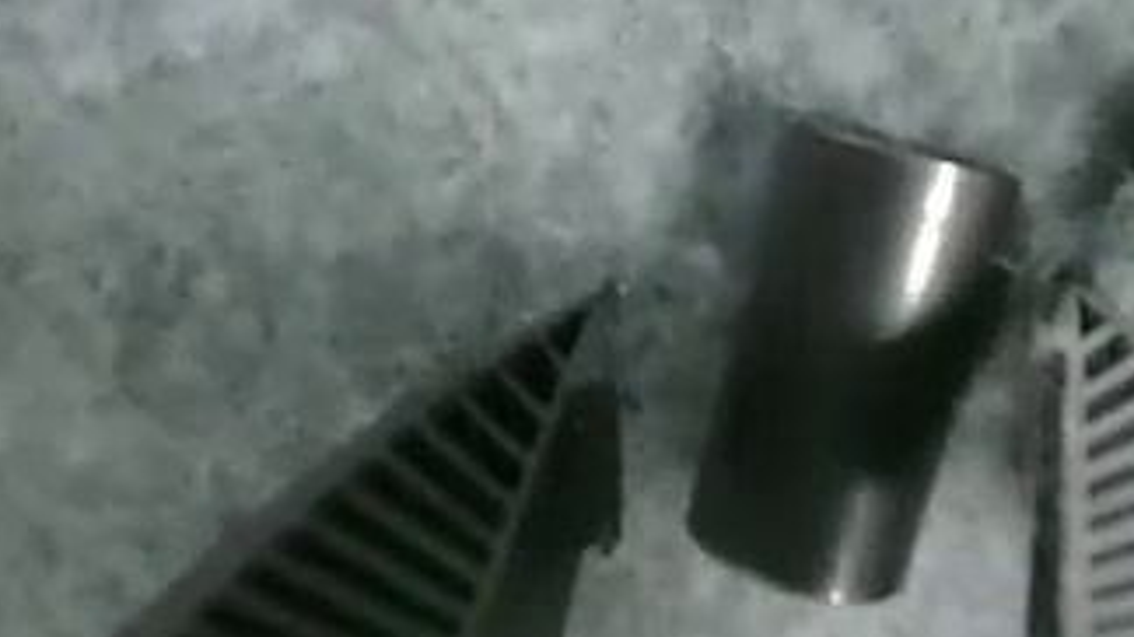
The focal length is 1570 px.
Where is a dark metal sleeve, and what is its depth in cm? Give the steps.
Pixel: (848, 351)
Edge pixels: (802, 593), (914, 145)
Size in the image = √((914 − 802)² + (593 − 145)²) = 462 px
Actual size ≈ 3.6 cm
Distance from the camera = focal length × actual size ÷ size in the image = 1570 × 3.6 ÷ 462 = 12.2 cm
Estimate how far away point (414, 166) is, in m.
0.141
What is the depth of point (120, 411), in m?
0.145
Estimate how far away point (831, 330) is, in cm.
12.1
